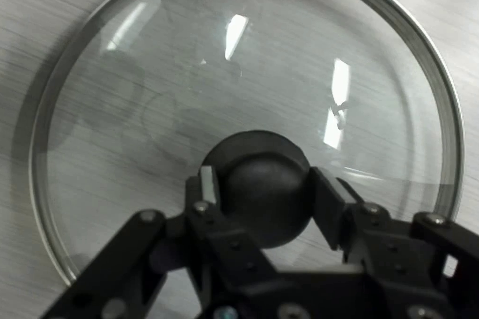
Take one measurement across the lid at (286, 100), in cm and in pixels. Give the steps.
Real size ≈ 24.9 cm
Edge pixels: (32, 143), (447, 73)
Apparent size = √((447 − 32)² + (143 − 73)²) = 421 px
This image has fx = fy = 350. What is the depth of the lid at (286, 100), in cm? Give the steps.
Distance = focal length × real size / apparent size = 350 × 24.9 / 421 = 20.7 cm
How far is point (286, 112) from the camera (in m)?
0.211
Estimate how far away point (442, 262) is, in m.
0.116
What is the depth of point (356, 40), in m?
0.206
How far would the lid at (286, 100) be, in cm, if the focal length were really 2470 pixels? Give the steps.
Distance = focal length × real size / apparent size = 2470 × 24.9 / 421 = 146.1 cm
